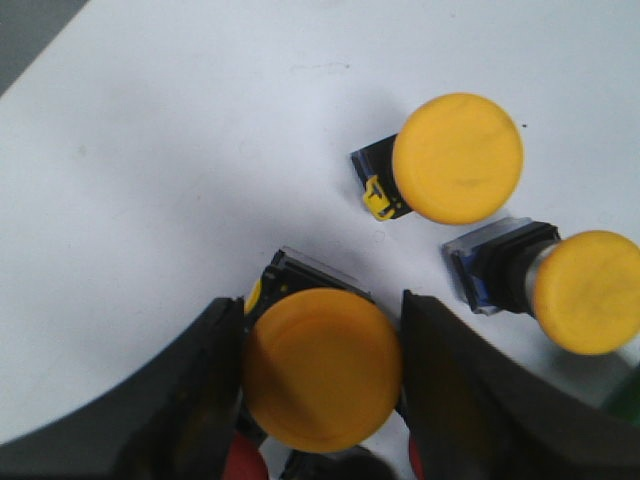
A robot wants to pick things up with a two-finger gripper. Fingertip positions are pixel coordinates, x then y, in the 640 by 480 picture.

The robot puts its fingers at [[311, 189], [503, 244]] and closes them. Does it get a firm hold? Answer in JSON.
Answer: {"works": false, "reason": "blocked"}

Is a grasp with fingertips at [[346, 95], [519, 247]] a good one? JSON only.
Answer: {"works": false, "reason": "blocked"}

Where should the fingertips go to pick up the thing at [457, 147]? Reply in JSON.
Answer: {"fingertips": [[419, 74], [436, 251]]}

